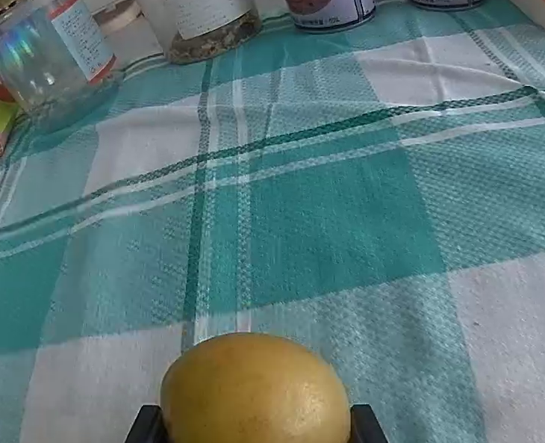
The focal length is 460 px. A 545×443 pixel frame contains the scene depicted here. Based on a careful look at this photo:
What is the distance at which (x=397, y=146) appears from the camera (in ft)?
0.666

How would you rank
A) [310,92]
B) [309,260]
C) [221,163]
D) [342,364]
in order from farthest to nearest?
1. [310,92]
2. [221,163]
3. [309,260]
4. [342,364]

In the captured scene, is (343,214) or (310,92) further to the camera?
(310,92)

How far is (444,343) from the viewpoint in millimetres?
136

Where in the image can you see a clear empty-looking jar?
(44, 35)

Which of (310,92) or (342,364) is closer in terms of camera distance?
(342,364)

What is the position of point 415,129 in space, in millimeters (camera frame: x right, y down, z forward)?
(67, -45, 208)

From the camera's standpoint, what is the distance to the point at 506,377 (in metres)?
0.122

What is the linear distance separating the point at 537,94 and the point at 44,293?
10.66 inches

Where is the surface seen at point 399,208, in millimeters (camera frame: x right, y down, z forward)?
(50, -6, 179)

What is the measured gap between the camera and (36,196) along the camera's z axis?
0.277m

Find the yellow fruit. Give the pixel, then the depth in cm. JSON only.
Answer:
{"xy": [256, 426], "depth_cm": 8.8}

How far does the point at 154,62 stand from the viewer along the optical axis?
0.355m

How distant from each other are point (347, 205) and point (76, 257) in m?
0.136

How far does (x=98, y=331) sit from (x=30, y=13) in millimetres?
248

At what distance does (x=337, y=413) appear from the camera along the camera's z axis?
96 millimetres

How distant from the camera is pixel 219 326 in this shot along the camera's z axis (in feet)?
0.543

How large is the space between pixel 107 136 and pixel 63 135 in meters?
0.056

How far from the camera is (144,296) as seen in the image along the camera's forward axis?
18.7 centimetres
